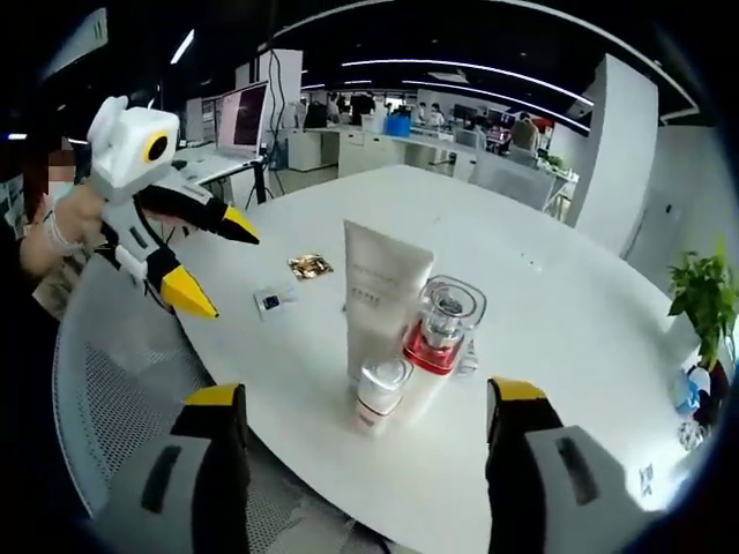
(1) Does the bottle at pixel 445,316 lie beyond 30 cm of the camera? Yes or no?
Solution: No.
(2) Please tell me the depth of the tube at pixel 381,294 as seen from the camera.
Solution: 15.4 cm from the camera.
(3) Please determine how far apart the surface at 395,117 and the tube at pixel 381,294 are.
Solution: Around 296.9 cm, point to point.
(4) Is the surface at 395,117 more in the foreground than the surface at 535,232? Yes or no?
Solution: No.
